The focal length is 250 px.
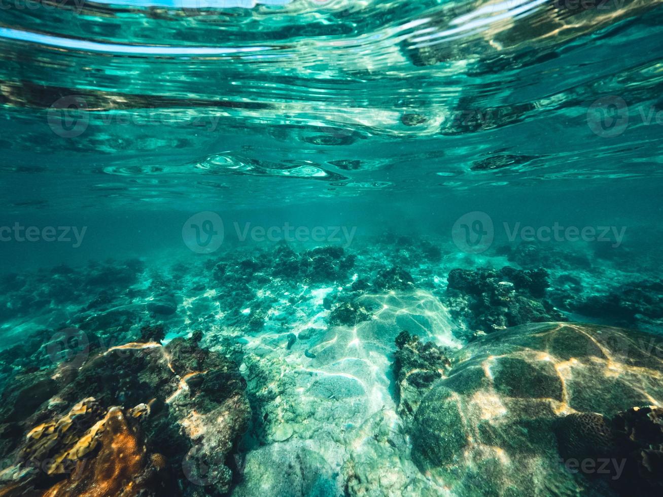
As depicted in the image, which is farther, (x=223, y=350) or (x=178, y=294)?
(x=178, y=294)

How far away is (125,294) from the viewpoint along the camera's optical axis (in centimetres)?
1677

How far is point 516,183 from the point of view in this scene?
31.3 m

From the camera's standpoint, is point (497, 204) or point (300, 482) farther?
point (497, 204)

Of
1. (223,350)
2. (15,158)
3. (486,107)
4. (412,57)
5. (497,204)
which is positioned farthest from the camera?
(497,204)

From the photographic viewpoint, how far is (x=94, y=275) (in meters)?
20.9

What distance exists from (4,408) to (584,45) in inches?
607

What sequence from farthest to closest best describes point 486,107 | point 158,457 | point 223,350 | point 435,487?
1. point 486,107
2. point 223,350
3. point 435,487
4. point 158,457

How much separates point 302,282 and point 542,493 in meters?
13.4

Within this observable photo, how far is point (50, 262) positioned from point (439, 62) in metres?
76.2

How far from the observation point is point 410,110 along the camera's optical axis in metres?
10.7

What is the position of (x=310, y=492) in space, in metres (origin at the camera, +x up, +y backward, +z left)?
(-4.17, -4.30, 0.36)

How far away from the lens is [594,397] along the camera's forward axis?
415cm

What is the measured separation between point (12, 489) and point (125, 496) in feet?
3.83

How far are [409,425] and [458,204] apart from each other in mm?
76025

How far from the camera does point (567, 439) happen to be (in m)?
3.77

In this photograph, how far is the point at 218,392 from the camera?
15.9ft

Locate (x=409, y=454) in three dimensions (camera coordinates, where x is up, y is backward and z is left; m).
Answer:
(-3.96, -4.85, -1.49)

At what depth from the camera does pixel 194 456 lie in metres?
3.96

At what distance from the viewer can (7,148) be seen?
1298 cm

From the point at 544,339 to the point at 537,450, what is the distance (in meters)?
2.28

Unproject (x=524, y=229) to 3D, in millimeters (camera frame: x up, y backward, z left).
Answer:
(4550, -61906, -47498)

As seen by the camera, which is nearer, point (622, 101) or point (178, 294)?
point (622, 101)
